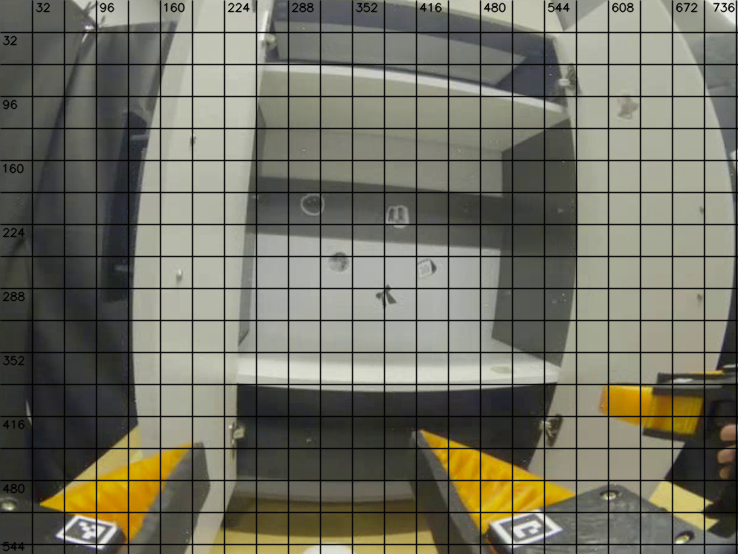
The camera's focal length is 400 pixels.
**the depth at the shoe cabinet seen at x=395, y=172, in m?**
0.739 m

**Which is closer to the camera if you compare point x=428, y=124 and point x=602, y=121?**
point x=602, y=121

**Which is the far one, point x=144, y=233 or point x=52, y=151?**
point x=52, y=151

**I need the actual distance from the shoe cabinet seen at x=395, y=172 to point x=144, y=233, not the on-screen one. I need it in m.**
0.620 m

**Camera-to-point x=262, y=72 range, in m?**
0.455 m

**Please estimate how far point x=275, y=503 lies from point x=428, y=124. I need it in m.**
0.823 m

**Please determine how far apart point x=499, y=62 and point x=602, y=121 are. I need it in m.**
0.327 m

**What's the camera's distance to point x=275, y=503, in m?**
0.571 m

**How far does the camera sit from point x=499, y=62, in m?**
0.655 m

